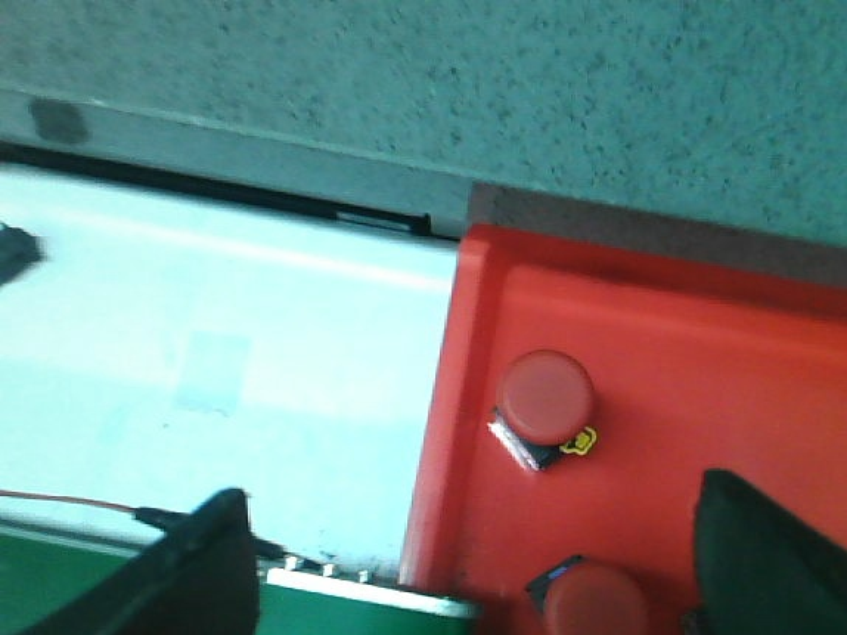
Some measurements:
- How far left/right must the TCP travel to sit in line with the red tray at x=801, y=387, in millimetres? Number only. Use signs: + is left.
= -162
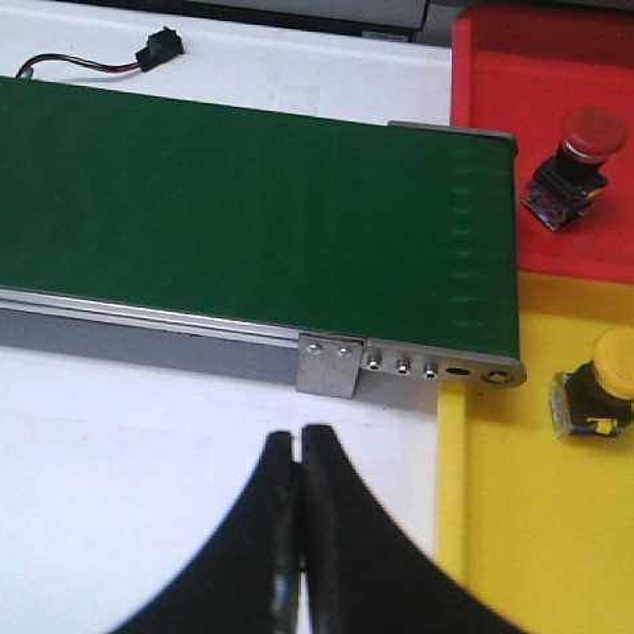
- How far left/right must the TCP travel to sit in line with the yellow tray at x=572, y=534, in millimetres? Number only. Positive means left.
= -142
